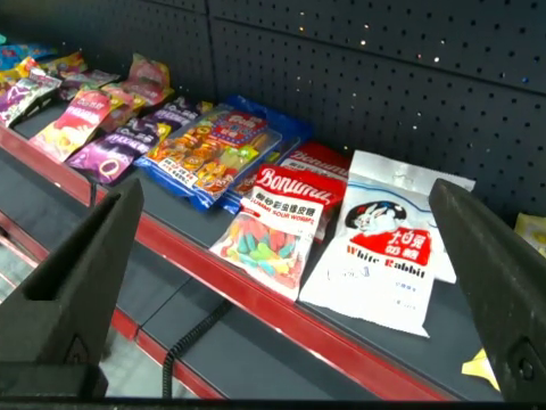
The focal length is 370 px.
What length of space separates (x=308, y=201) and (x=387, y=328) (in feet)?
0.575

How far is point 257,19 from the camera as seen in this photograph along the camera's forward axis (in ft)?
1.904

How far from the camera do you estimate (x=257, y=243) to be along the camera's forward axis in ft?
1.548

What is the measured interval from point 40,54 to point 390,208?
37.11 inches

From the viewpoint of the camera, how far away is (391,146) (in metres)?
0.589

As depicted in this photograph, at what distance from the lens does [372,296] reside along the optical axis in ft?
1.378

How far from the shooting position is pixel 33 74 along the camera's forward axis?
77.5 cm

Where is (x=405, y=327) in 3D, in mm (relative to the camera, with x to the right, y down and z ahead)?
(142, 131, 406)

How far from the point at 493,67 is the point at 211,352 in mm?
720

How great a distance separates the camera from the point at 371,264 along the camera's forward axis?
0.435 meters

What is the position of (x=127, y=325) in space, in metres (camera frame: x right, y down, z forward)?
(-0.340, 0.283, 0.867)

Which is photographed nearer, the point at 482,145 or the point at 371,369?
the point at 371,369

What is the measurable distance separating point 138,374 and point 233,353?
25.1cm

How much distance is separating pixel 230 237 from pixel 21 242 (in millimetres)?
892

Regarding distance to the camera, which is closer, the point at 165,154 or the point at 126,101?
the point at 165,154

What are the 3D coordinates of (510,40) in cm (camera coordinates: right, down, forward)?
(26.3, -18.2, 42.5)

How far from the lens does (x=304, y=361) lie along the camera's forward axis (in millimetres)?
791

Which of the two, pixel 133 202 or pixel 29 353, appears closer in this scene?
pixel 29 353

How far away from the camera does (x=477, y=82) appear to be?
0.468 m

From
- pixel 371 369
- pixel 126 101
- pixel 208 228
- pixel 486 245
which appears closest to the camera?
pixel 486 245

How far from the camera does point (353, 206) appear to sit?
475 mm

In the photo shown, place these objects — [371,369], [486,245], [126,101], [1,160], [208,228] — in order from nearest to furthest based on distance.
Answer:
[486,245] → [371,369] → [208,228] → [126,101] → [1,160]

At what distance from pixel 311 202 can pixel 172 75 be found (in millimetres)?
475
